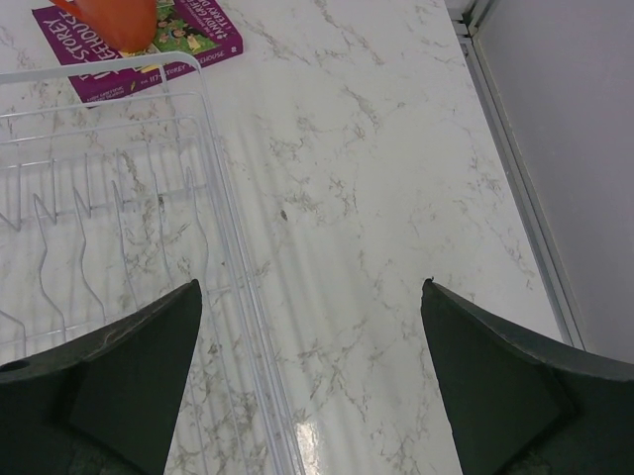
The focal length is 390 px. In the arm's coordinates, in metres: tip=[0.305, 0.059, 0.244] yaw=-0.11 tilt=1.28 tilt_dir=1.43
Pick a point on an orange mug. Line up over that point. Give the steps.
Orange mug: at (124, 24)
Spot straight below the gripper: (284, 360)
Offset right in the image ~ -0.179 m
Offset up in the image ~ 0.324 m
Image right, in the arm's axes = (cos(yaw), sin(yaw)) = (cos(-0.11), sin(-0.11)) = (0.994, -0.110)
Image up, in the arm's axes = (-sin(yaw), cos(yaw)) = (0.110, 0.994)
Move = offset right * image right + offset up * image up = -0.179 * (0.994, -0.110) + 0.324 * (0.110, 0.994) = (-0.142, 0.342) m
New position = tip + move = (0.305, 0.059) + (-0.142, 0.342) = (0.163, 0.401) m
Distance to move = sqrt((-0.142)**2 + 0.342**2) = 0.370 m
Lined up before the move (within 0.02 m)? 0.370 >= 0.02, so no
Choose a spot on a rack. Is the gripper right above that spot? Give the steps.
Rack: at (120, 210)
Spot straight below the gripper: (284, 360)
Offset right in the image ~ -0.171 m
Offset up in the image ~ 0.143 m
Image right, in the arm's axes = (cos(yaw), sin(yaw)) = (cos(-0.11), sin(-0.11)) = (0.994, -0.110)
Image up, in the arm's axes = (-sin(yaw), cos(yaw)) = (0.110, 0.994)
Move = offset right * image right + offset up * image up = -0.171 * (0.994, -0.110) + 0.143 * (0.110, 0.994) = (-0.154, 0.161) m
New position = tip + move = (0.305, 0.059) + (-0.154, 0.161) = (0.151, 0.220) m
Distance to move = sqrt((-0.154)**2 + 0.161**2) = 0.223 m
Lined up (within 0.02 m)? 0.223 >= 0.02, so no
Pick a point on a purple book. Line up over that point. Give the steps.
Purple book: at (194, 27)
Spot straight below the gripper: (284, 360)
Offset right in the image ~ -0.120 m
Offset up in the image ~ 0.379 m
Image right, in the arm's axes = (cos(yaw), sin(yaw)) = (cos(-0.11), sin(-0.11)) = (0.994, -0.110)
Image up, in the arm's axes = (-sin(yaw), cos(yaw)) = (0.110, 0.994)
Move = offset right * image right + offset up * image up = -0.120 * (0.994, -0.110) + 0.379 * (0.110, 0.994) = (-0.078, 0.390) m
New position = tip + move = (0.305, 0.059) + (-0.078, 0.390) = (0.227, 0.449) m
Distance to move = sqrt((-0.078)**2 + 0.390**2) = 0.398 m
Lined up before the move (within 0.02 m)? 0.398 >= 0.02, so no
